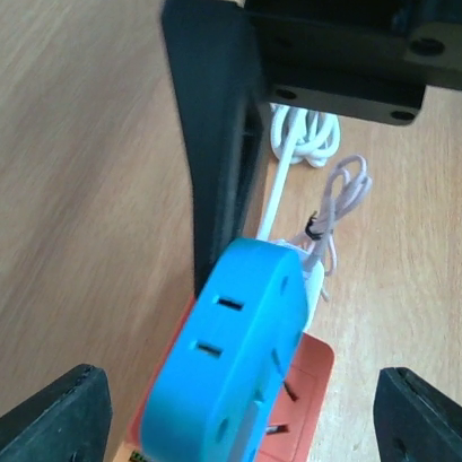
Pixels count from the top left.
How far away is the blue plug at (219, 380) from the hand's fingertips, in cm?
0.6 cm from the fingertips.

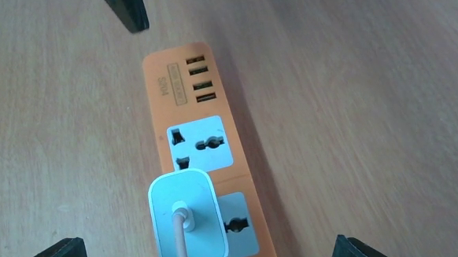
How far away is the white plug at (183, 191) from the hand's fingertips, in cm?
3.8 cm from the fingertips.

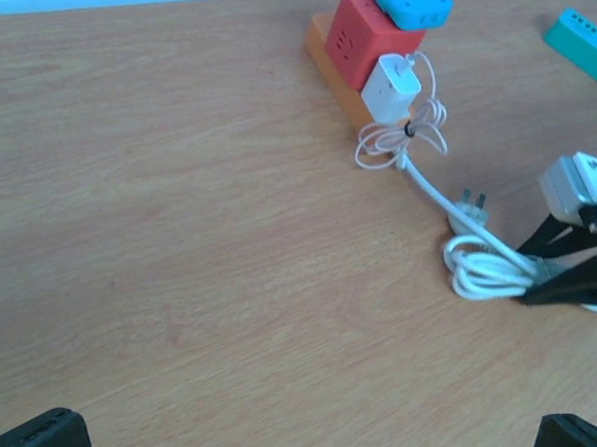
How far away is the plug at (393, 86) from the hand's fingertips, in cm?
36.4 cm from the fingertips.

